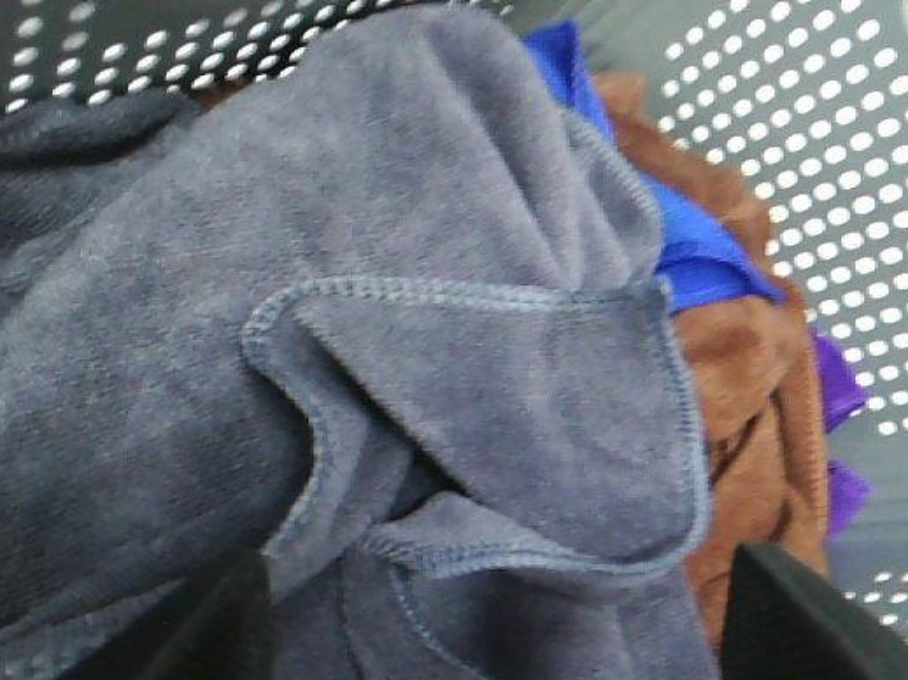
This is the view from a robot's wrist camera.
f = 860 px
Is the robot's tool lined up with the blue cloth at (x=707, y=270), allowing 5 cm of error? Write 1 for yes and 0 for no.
0

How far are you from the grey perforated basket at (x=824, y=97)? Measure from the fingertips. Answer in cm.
Roughly 23.5 cm

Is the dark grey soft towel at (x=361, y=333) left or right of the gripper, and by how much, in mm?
Left by 25 mm

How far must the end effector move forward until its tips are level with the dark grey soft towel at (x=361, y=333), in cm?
Roughly 5.9 cm

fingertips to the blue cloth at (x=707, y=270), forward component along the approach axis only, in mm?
Roughly 143 mm

